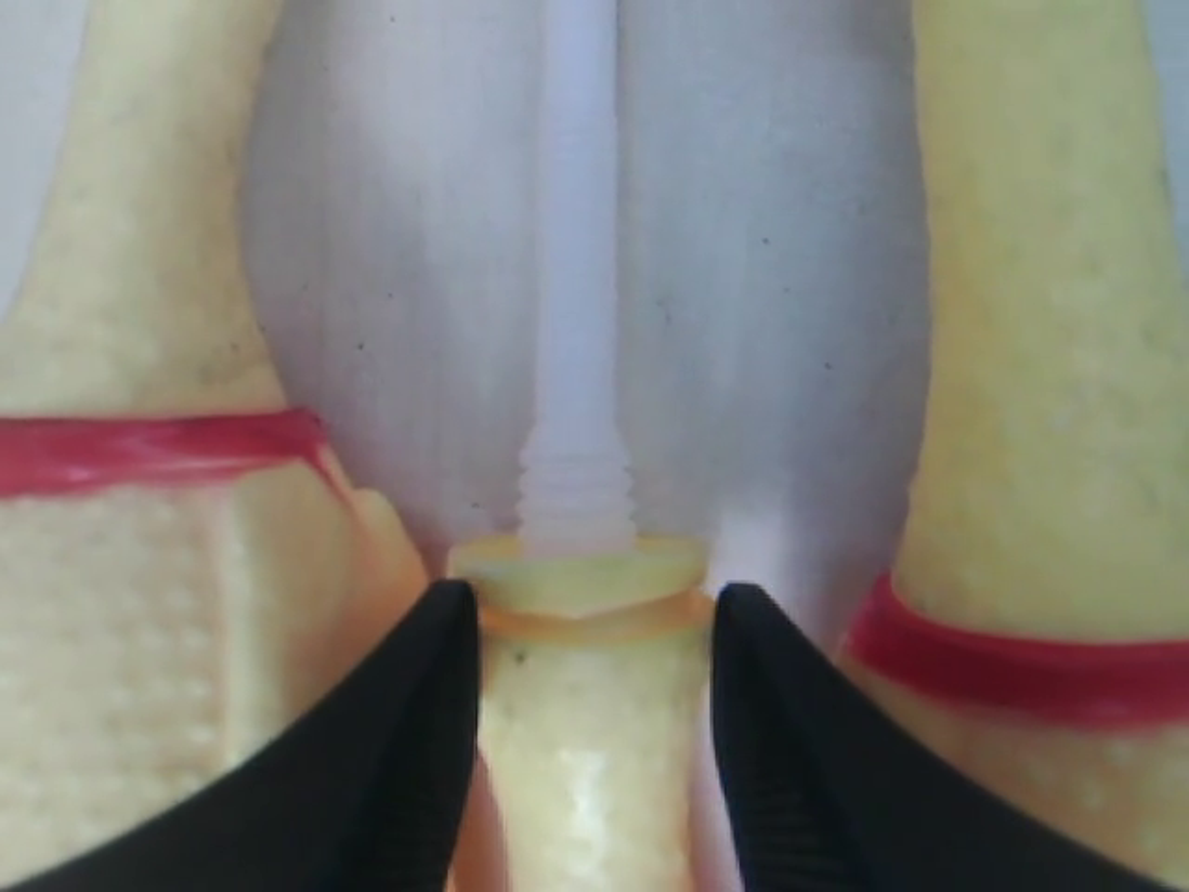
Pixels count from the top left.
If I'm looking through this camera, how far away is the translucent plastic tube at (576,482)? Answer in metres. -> 0.145 metres
